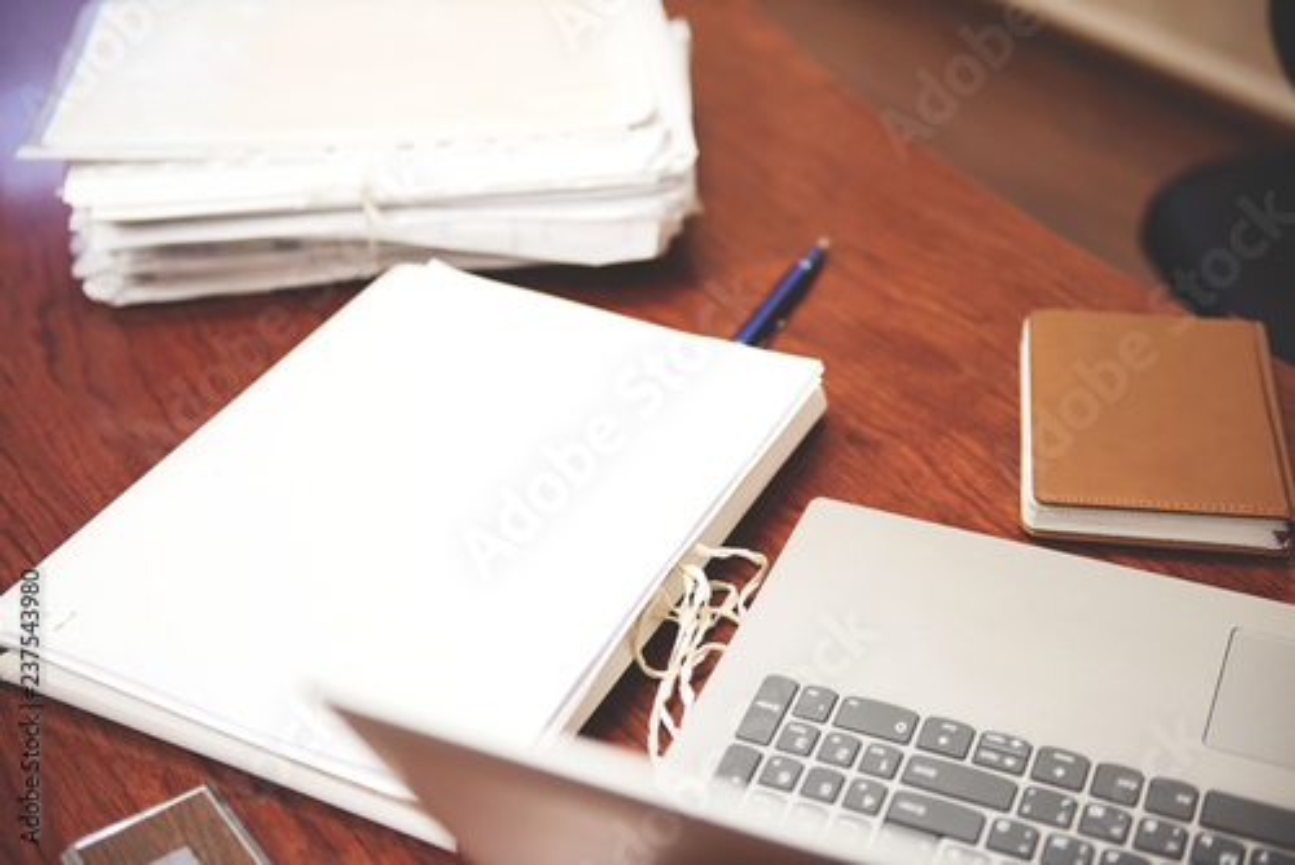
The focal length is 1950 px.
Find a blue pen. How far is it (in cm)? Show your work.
Location: (783, 296)
Endpoints: (747, 343), (824, 239)
Apparent span = sqrt((824 - 747)^2 + (343 - 239)^2) = 129 px
Physical span ≈ 5.9 cm
Depth = focal length * physical span / apparent span = 1950 * 5.9 / 129 = 89.2 cm
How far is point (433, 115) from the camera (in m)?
0.930
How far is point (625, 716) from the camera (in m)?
0.705
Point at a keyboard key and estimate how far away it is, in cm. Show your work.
Location: (959, 783)
Endpoints: (905, 770), (1013, 796)
Apparent span = sqrt((1013 - 905)^2 + (796 - 770)^2) = 111 px
Physical span ≈ 3.7 cm
Depth = focal length * physical span / apparent span = 1950 * 3.7 / 111 = 65.0 cm
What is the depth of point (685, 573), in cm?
72.6
